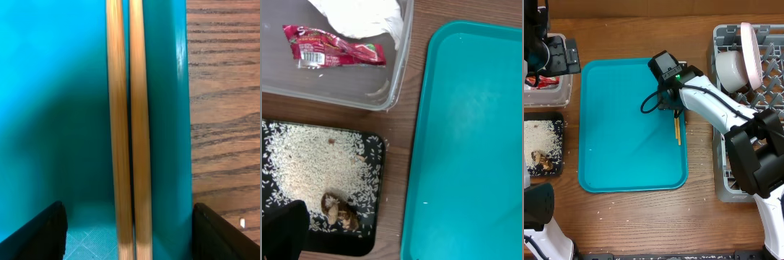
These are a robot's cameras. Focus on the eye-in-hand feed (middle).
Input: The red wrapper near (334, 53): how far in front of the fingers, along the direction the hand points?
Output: 27.9 cm
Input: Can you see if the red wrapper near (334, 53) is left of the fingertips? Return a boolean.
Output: true
